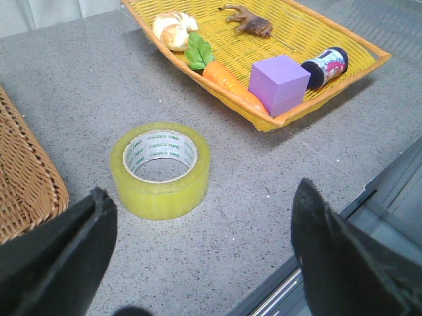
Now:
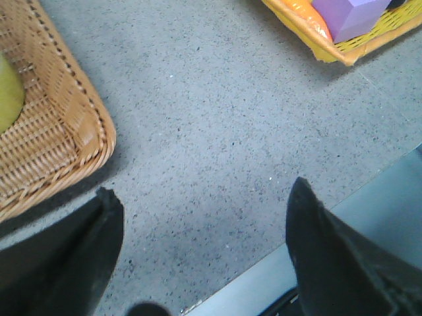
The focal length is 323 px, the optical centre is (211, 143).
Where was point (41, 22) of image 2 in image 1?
[10, 113]
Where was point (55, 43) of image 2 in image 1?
[20, 128]
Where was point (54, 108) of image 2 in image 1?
[14, 189]
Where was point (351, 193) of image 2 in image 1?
hidden
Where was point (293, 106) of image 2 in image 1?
[242, 170]
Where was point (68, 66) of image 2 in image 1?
[30, 145]
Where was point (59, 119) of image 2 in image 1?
[18, 198]
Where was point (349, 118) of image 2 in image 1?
[294, 176]
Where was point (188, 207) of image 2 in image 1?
[144, 273]
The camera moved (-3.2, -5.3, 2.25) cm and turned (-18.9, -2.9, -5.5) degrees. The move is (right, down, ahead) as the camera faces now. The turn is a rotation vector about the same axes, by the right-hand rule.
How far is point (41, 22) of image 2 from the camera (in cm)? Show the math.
Same point in image 1: (10, 113)
Lens distortion: small
Without the rotation = (10, 113) rotated by (18.9, 2.9, 5.5) degrees = (23, -20)
Shift in y = -20 - 22 = -42 px
Pixels from centre = -20 - 143 = -163 px
Depth = (focal length * move down - pixels from centre * move ahead) / shift = (323 * (-5.3) - (-163) * 2.25) / (-42) = (-1711.9 - (-366.75)) / (-42) = -1345.15 / (-42) = 32.0 cm
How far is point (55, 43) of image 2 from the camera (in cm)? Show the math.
Same point in image 1: (20, 128)
Lens distortion: small
Without the rotation = (20, 128) rotated by (18.9, 2.9, 5.5) degrees = (35, -2)
Shift in y = -2 - 43 = -45 px
Pixels from centre = -2 - 143 = -145 px
Depth = (focal length * move down - pixels from centre * move ahead) / shift = (323 * (-5.3) - (-145) * 2.25) / (-45) = (-1711.9 - (-326.25)) / (-45) = -1385.65 / (-45) = 30.8 cm
